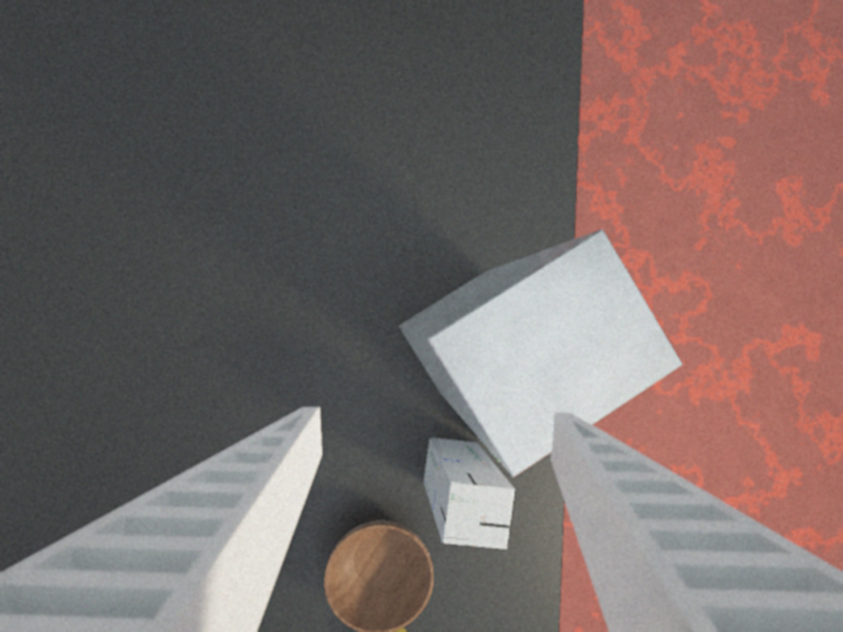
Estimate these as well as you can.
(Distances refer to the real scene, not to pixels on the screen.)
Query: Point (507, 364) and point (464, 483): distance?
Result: around 161 mm
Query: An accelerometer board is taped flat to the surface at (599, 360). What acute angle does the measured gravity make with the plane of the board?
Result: around 90 degrees
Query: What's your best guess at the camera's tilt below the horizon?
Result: around 84 degrees
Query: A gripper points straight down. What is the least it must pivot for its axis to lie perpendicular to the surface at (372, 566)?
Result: around 0 degrees
